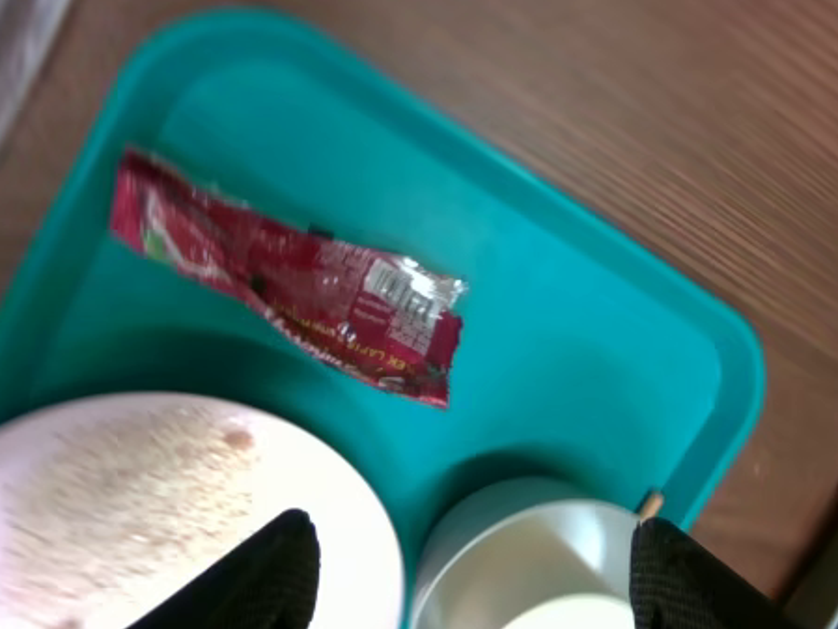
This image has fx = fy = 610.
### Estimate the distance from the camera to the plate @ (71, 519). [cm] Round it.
In camera coordinates, the plate @ (71, 519) has a depth of 23 cm.

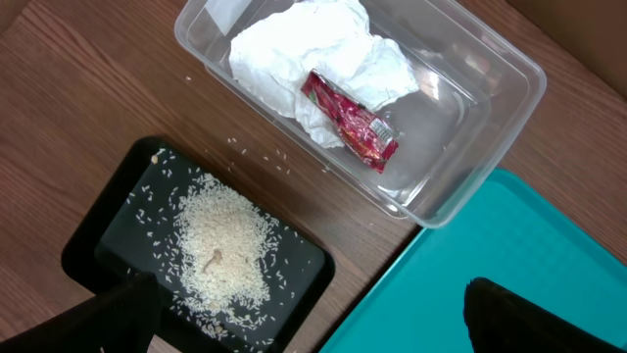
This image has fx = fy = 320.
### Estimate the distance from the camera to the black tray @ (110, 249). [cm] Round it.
In camera coordinates, the black tray has a depth of 39 cm.

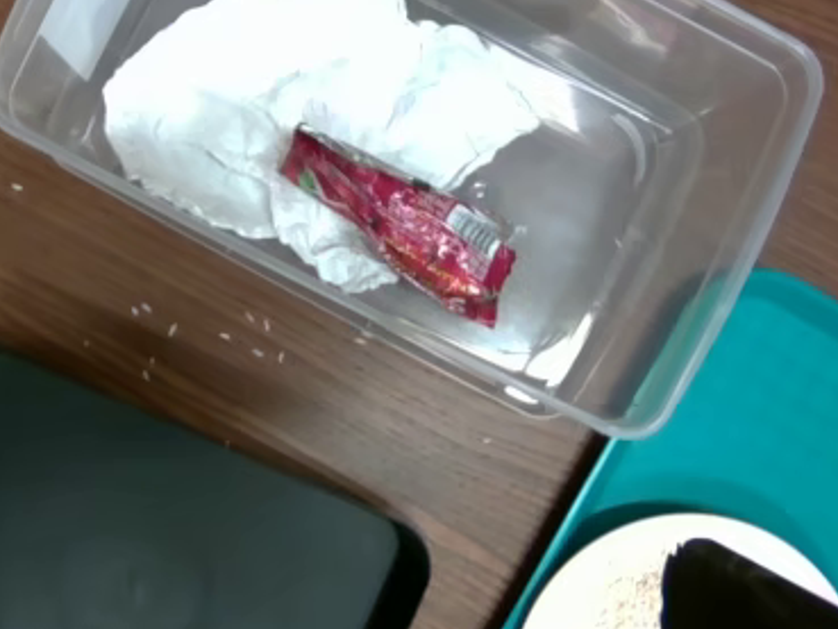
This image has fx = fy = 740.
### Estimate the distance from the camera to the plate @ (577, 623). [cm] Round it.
In camera coordinates, the plate has a depth of 39 cm.

